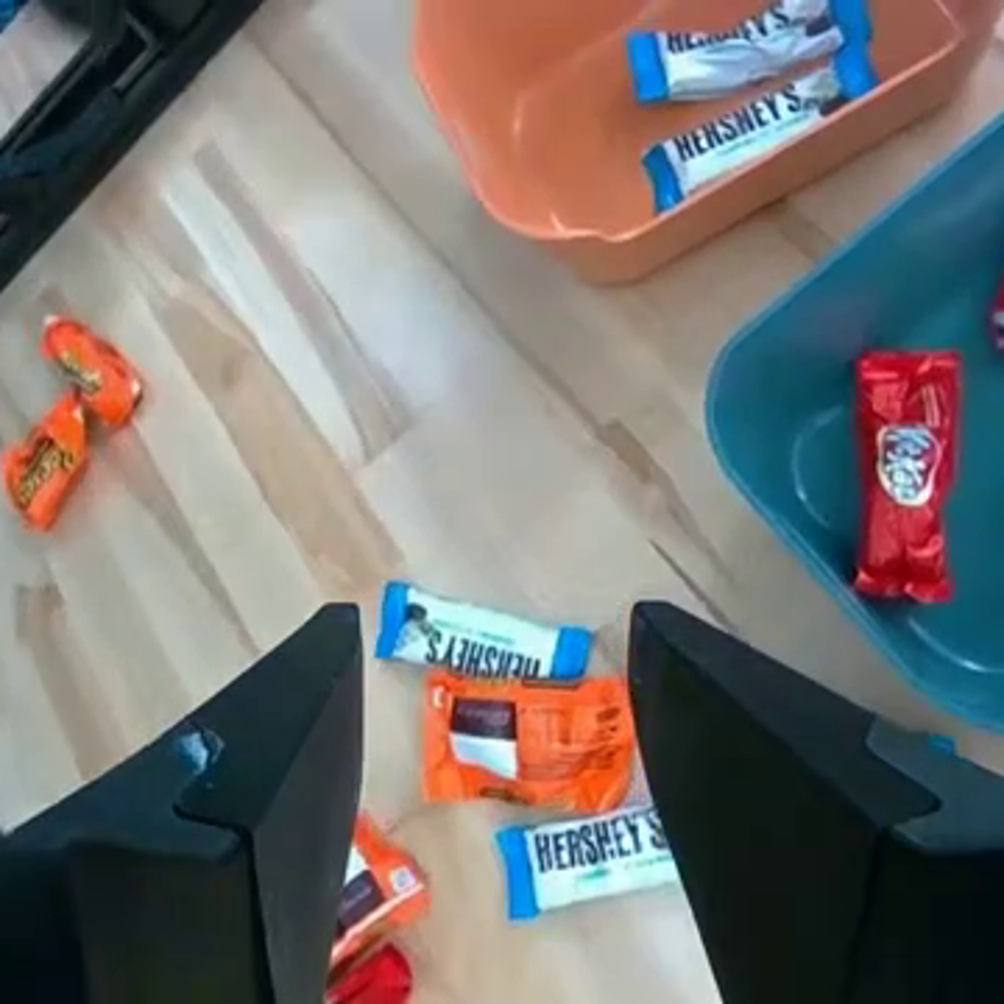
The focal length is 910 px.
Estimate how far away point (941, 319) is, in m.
0.325
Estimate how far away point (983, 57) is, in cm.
32.0
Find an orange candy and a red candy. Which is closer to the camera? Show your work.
Orange candy: at (528, 740), depth ≈ 35.0 cm
Red candy: at (904, 377), depth ≈ 31.7 cm
Depths: 31.7 < 35.0
Closer to the camera: red candy
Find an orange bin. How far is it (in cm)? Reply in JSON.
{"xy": [522, 68], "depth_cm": 41.5}
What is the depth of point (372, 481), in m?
0.427
